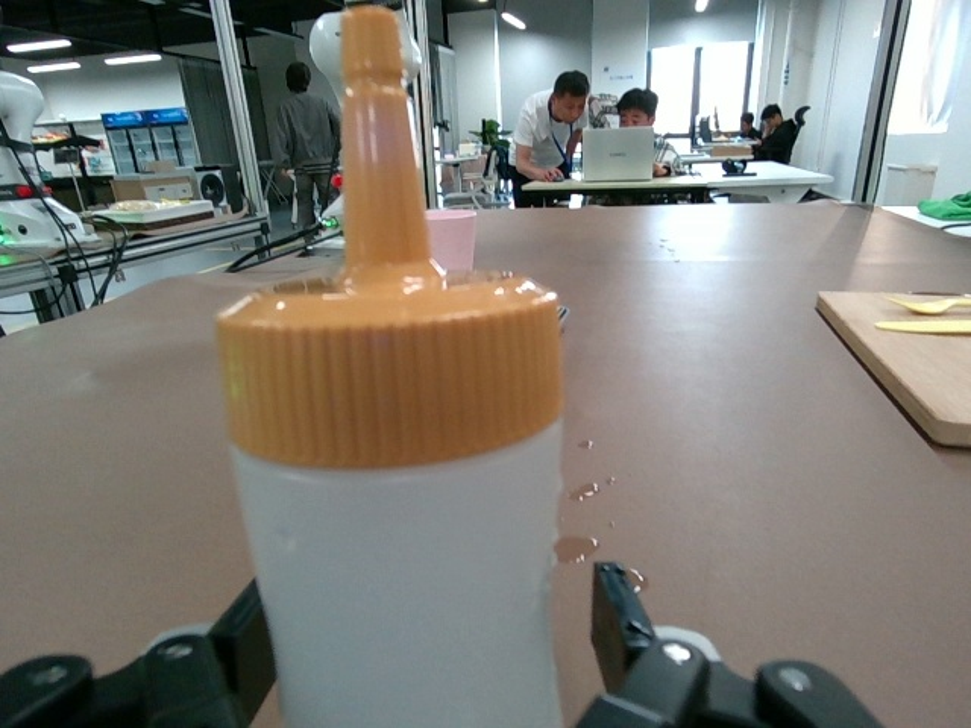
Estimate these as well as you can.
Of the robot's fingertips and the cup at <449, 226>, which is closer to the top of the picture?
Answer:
The cup at <449, 226>.
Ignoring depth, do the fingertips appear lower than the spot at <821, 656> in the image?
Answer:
Nope.
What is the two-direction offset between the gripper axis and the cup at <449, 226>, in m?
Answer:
Left: 0.021 meters and up: 0.142 meters.
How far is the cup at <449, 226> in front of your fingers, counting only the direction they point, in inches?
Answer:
14.9 inches.
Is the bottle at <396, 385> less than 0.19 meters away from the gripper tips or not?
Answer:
Yep.
